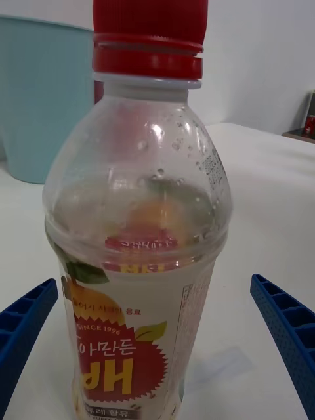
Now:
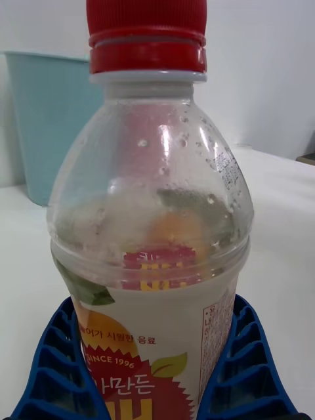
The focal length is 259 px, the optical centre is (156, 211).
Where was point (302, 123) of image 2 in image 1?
[289, 97]
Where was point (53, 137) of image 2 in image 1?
[32, 109]
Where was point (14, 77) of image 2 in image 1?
out of view
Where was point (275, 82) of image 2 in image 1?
[262, 53]
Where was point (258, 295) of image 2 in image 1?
[240, 260]
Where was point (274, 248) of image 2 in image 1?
[257, 217]
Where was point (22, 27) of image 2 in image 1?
out of view
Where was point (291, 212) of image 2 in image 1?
[275, 184]
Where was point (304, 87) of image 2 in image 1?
[291, 59]
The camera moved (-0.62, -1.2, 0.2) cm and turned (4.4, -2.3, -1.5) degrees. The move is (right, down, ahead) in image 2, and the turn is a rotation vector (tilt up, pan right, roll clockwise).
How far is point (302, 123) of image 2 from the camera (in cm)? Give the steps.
Match in image 1: (289, 97)
Lens distortion: small
Without the rotation = (289, 97) rotated by (-4.4, 2.3, 1.5) degrees = (301, 121)
Shift in y = 121 - 123 = -2 px, too small to triangulate
Estimated depth ≈ 134.1 cm
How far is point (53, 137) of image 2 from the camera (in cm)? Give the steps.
Match in image 1: (32, 109)
Lens distortion: small
Without the rotation = (32, 109) rotated by (-4.4, 2.3, 1.5) degrees = (50, 130)
Shift in y = 130 - 137 = -7 px, too small to triangulate
Estimated depth ≈ 37.7 cm
